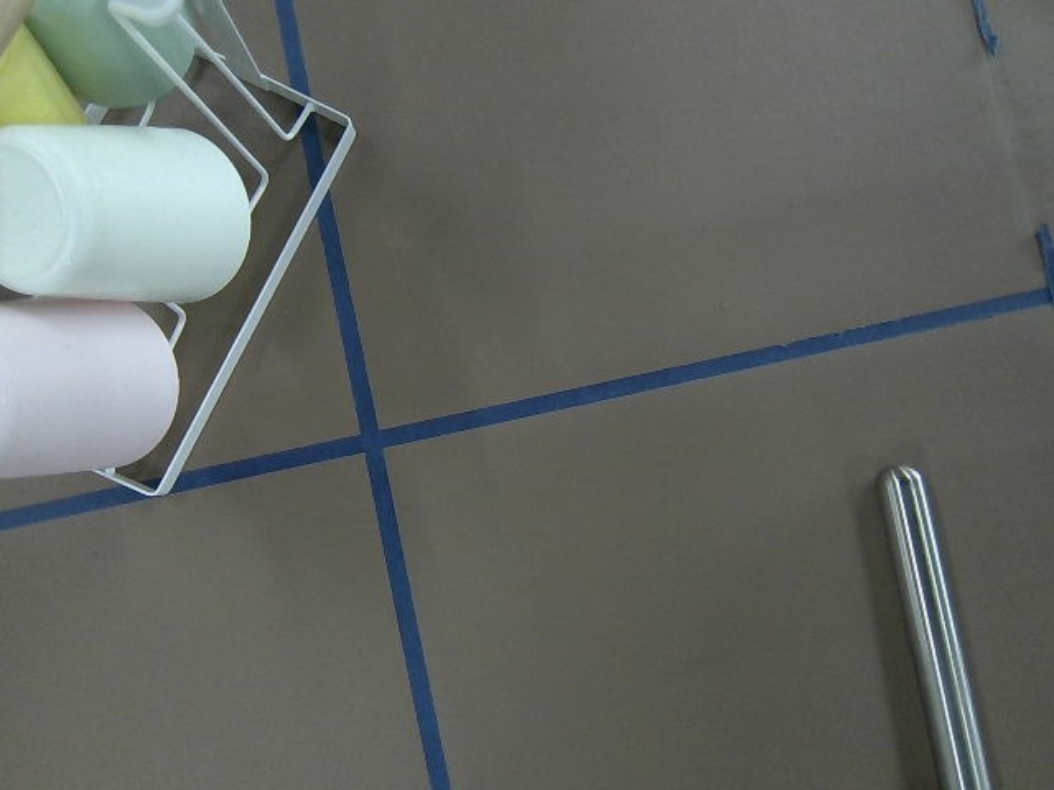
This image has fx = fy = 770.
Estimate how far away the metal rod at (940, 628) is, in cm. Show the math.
True span ≈ 2.5 cm
Endpoints: (911, 635), (957, 625)
Span in pixels = √((957 - 911)² + (635 - 625)²) = 47 px
Distance from the camera = focal length × true span / span in pixels = 770 × 2.5 / 47 = 41.0 cm
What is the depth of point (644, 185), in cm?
43.4
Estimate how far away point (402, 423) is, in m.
0.414
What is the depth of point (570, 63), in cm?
43.8
